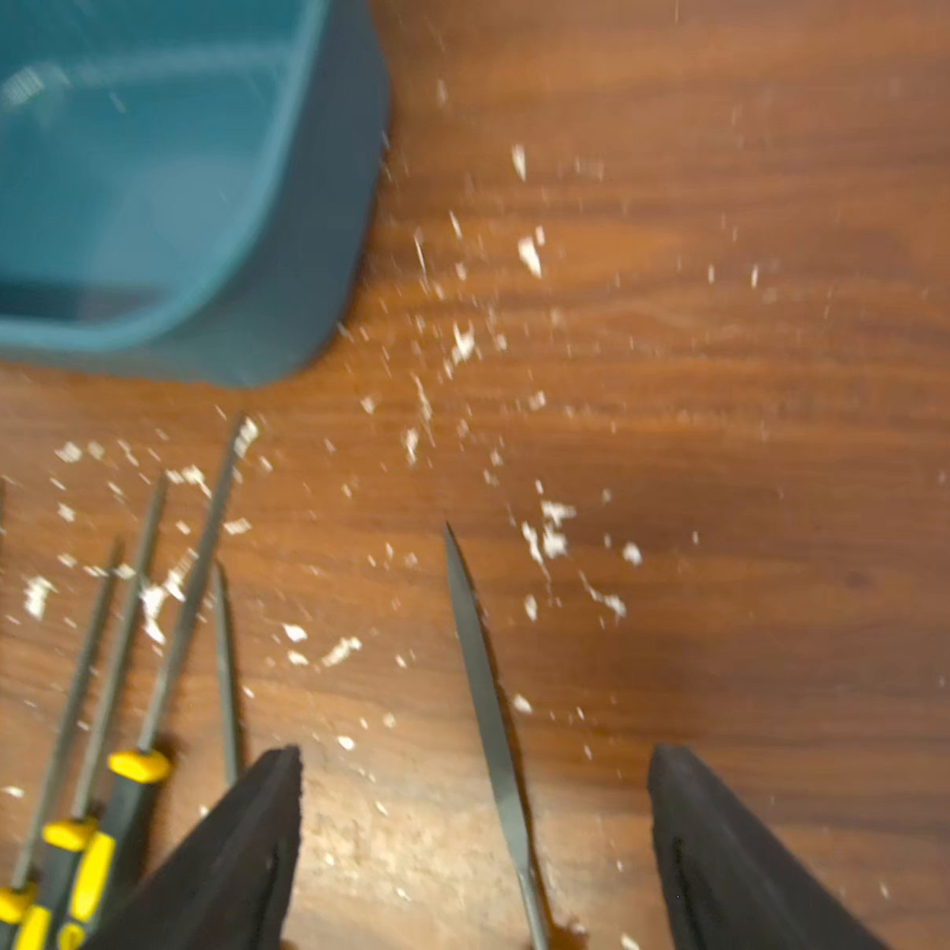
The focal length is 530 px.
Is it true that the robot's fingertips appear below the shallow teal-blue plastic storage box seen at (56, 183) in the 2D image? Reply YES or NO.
YES
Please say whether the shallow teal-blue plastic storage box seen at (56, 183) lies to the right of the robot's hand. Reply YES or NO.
NO
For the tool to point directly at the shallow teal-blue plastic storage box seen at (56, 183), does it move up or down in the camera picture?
up
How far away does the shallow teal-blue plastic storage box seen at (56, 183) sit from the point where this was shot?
26.4 centimetres
